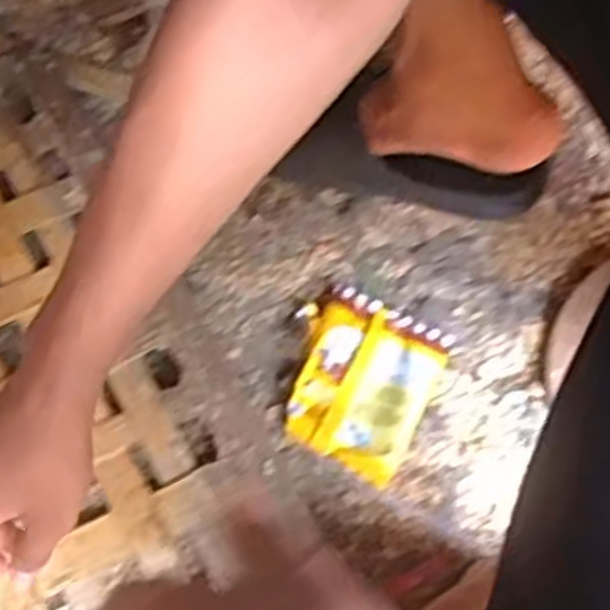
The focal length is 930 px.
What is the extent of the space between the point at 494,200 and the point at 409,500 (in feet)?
0.85

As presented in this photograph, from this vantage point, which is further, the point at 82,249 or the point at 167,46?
the point at 82,249

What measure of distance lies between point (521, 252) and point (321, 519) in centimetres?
30.3

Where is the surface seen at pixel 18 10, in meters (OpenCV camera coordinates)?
(-0.270, -0.276, 0.870)

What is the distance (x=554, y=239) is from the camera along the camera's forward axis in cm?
84.6

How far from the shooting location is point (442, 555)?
696 mm

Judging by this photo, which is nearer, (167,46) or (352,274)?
(167,46)

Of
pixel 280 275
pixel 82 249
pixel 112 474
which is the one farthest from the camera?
pixel 280 275

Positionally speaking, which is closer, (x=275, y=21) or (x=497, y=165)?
(x=275, y=21)

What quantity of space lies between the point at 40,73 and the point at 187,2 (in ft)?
1.64

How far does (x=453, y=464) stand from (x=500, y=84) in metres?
0.28

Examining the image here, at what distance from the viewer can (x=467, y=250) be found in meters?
0.84

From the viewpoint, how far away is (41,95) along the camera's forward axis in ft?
2.65

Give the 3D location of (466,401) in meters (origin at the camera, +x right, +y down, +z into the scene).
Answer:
(0.126, 0.078, 0.754)

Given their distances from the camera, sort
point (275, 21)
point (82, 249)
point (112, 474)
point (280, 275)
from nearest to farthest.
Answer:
1. point (275, 21)
2. point (82, 249)
3. point (112, 474)
4. point (280, 275)

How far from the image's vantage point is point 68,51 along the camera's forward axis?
84.3 cm

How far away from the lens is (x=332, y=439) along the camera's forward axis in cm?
71.8

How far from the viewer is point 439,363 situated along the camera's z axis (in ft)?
2.51

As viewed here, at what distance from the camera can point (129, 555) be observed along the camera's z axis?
0.65m

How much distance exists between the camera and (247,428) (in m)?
0.70

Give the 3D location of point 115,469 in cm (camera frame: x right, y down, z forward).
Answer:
(-14.1, 12.2, 67.6)

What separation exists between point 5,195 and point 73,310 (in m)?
0.39

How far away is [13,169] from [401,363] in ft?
1.20
